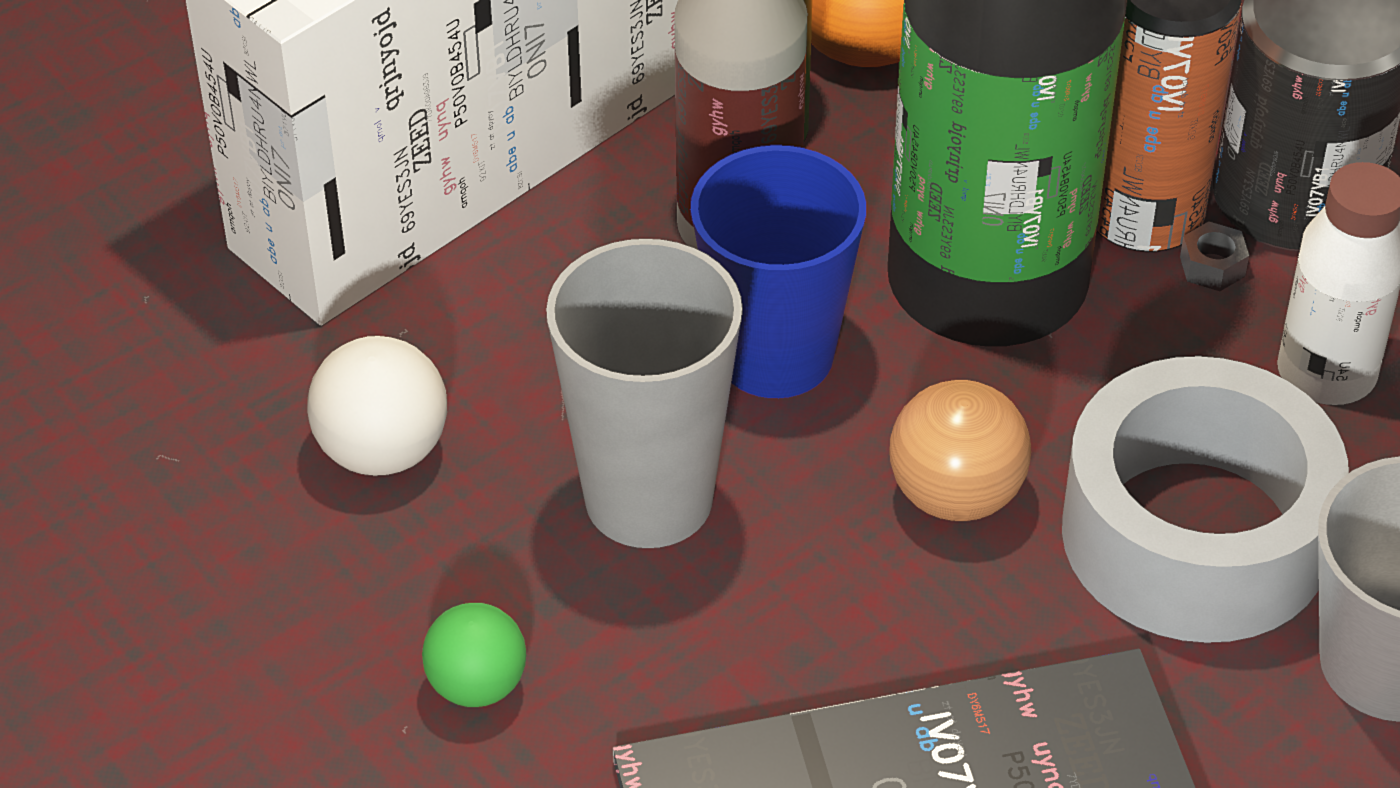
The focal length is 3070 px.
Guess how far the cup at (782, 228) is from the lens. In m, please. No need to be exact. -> Roughly 1.3 metres.
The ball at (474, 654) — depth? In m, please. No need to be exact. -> Roughly 1.2 metres.
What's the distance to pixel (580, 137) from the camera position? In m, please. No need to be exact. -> I'd estimate 1.4 metres.
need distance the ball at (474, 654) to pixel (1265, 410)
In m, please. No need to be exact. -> 0.3 metres or so.
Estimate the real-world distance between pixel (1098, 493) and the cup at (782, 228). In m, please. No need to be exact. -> That's roughly 0.2 metres.
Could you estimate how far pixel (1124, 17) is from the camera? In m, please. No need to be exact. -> Roughly 1.2 metres from the viewpoint.
